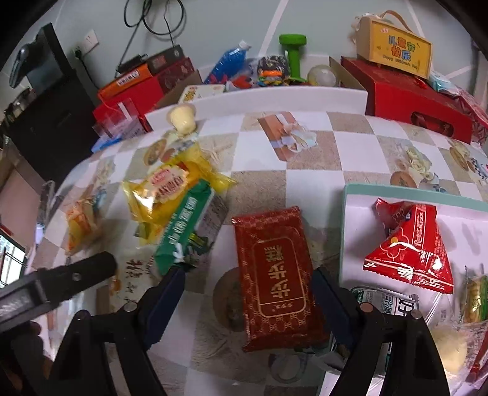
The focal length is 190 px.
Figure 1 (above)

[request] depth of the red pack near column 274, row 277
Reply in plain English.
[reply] The red pack near column 274, row 277 is at a depth of 128 millimeters.
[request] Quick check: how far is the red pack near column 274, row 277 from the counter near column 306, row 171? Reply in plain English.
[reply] Going straight from the red pack near column 274, row 277 to the counter near column 306, row 171 covers 115 millimeters.
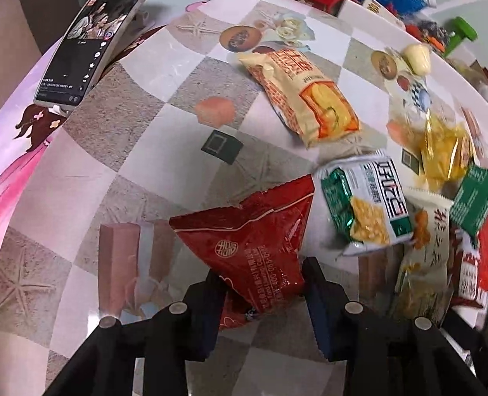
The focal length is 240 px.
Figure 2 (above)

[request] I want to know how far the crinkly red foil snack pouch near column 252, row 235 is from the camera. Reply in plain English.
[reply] From the lens, the crinkly red foil snack pouch near column 252, row 235 is about 97 millimeters away.
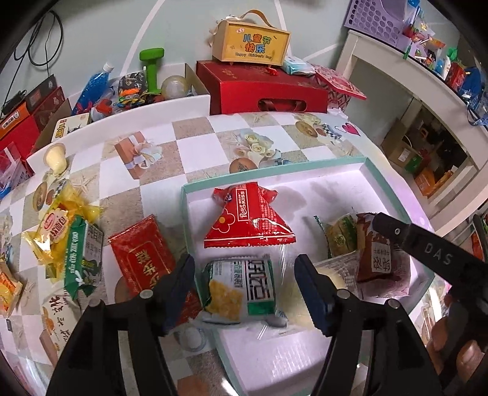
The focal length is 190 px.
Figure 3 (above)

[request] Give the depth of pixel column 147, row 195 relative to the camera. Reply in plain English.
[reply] The estimated depth of pixel column 147, row 195 from the camera is 207 millimeters.
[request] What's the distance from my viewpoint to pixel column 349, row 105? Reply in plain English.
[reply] The range from the camera to pixel column 349, row 105 is 861 millimeters.
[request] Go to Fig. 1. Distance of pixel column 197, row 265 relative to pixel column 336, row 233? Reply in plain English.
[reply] Going straight from pixel column 336, row 233 to pixel column 197, row 265 covers 122 millimeters.
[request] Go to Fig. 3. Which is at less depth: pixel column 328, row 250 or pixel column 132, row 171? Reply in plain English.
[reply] For pixel column 328, row 250 versus pixel column 132, row 171, closer to the camera is pixel column 328, row 250.
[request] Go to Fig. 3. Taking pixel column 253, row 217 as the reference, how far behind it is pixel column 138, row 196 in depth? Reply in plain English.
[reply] Pixel column 138, row 196 sits deeper in the scene than pixel column 253, row 217, by 49 millimeters.
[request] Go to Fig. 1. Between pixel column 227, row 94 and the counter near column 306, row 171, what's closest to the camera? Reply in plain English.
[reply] In the depth comparison of pixel column 227, row 94 and the counter near column 306, row 171, the closer one is the counter near column 306, row 171.
